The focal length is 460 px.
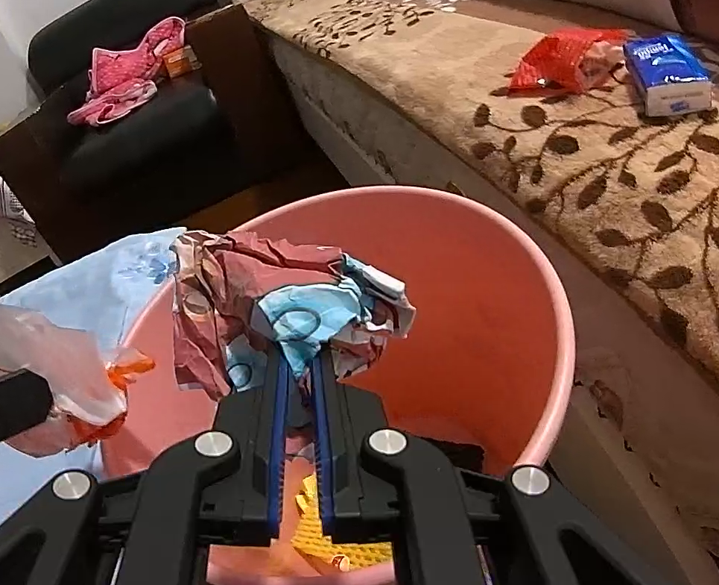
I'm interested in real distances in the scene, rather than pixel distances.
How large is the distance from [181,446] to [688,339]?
231 mm

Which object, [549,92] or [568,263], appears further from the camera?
[549,92]

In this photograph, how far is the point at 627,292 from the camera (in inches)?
9.03

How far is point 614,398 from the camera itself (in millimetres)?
309

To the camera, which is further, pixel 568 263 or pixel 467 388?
pixel 467 388

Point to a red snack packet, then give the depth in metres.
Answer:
(558, 59), 0.297 metres

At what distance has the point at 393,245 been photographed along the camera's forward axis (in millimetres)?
277

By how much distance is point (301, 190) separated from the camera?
4.154ft

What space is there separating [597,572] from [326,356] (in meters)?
0.080

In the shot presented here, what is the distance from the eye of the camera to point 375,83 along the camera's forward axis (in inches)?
19.81

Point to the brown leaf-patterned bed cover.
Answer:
(714, 242)

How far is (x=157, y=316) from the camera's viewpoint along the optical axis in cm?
24.5

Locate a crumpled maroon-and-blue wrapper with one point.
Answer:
[290, 309]

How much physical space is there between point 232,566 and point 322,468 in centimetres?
9.5

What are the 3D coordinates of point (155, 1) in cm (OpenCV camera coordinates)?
(-73.1, -106.1, 131.6)

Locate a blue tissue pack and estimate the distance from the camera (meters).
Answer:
(670, 74), 0.233 meters

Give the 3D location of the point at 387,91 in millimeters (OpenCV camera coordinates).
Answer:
(36, -222, 478)

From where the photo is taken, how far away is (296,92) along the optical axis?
114.3 centimetres

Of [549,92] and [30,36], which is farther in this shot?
[30,36]

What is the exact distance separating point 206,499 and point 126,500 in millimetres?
16

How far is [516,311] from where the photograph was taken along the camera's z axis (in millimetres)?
229
